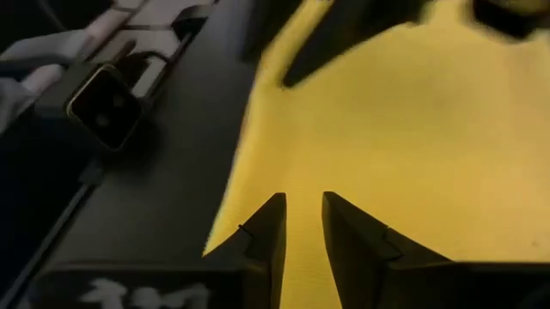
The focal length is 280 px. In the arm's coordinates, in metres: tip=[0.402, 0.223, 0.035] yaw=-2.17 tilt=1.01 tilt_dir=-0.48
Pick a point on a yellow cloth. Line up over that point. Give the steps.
Yellow cloth: pixel (409, 130)
Where the gripper would land: (311, 235)
Error right in the image ≈ 0.060 m
Error up in the image ≈ 0.059 m
Image right, in the arm's axes = (cos(yaw), sin(yaw)) = (cos(-2.17), sin(-2.17)) = (-0.564, -0.826)
Image up, in the arm's axes = (-sin(yaw), cos(yaw)) = (0.826, -0.564)
Move = error right × image right + error up × image up = 0.060 × (-0.564, -0.826) + 0.059 × (0.826, -0.564) = (0.015, -0.083) m
Target = tip + move = (0.402, 0.223) + (0.015, -0.083) = (0.417, 0.140) m
Distance to move = √(0.015² + (-0.083)²) = 0.084 m
Already lined up (within 0.02 m)? 0.084 ≥ 0.02, so no
